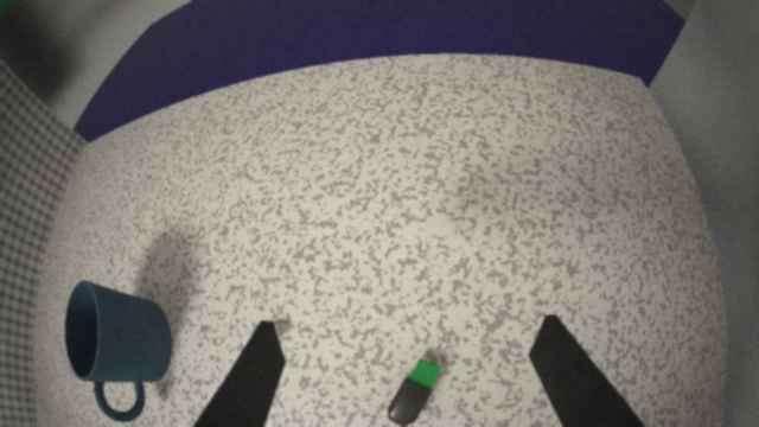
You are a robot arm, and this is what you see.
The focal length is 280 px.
> Along the gripper frame's vertical axis, how far is the plug at x=413, y=394 from where the gripper points (millimetres)? Number only. Positive means up.
-87
> how far do the fingers have to go forward to get to the plug at x=413, y=394
Use millimetres. Number only.
37
> What's the forward offset of the mug from the fingertips along the tool axis (millimetres)? Number only.
25
> Going 230 millimeters along the direction the fingers point: short of the surface at x=632, y=221 still?
No.
> Advance the TCP 60 millimeters along its approach direction: would it remain short of the surface at x=374, y=260?
Yes.
> Measured only along the gripper's pointing direction, how far away from the fingertips is the surface at x=323, y=229 (millimetres)? Number only.
136
> Which way and how far, horizontally and vertically, to line the fingers up with the mug (millimetres)? Number only. Count right and up as positive.
[-212, -69]
